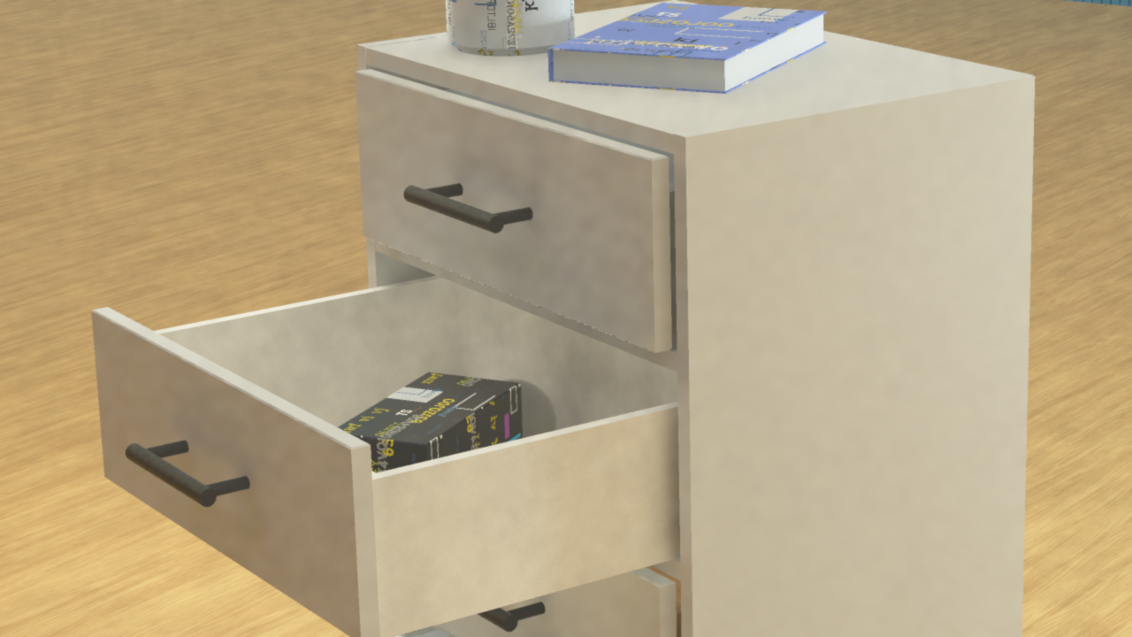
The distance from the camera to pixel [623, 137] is 1.54 m.
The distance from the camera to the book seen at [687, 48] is 1.63 m.
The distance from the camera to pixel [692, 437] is 1.53 m.
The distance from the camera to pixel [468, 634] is 1.78 m.
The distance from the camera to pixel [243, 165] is 3.82 m.
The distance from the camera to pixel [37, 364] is 2.91 m.
